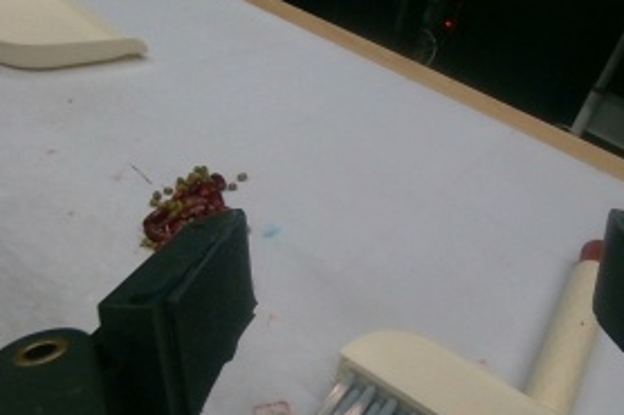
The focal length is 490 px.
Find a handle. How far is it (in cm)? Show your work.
Position in the image: (553, 384)
Edges: (553, 318), (595, 333)
Size in the image = √((595 − 553)² + (333 − 318)²) = 45 px
Real size ≈ 2.3 cm
Depth = focal length × real size / size in the image = 490 × 2.3 / 45 = 25.0 cm
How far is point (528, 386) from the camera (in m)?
0.228
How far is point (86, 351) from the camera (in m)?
0.061
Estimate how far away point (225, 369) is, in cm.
20.0
